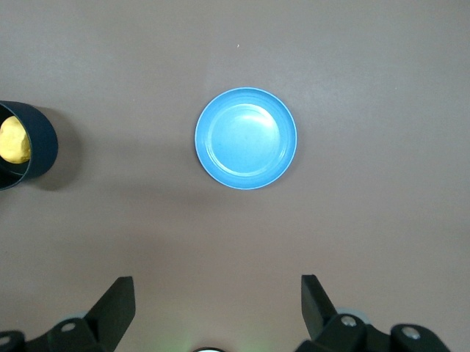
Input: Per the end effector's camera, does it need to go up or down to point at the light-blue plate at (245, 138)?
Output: up
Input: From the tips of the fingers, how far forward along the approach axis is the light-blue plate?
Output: 16.4 in
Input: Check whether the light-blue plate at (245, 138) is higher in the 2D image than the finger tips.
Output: yes
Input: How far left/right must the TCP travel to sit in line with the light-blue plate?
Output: 1.3 in right
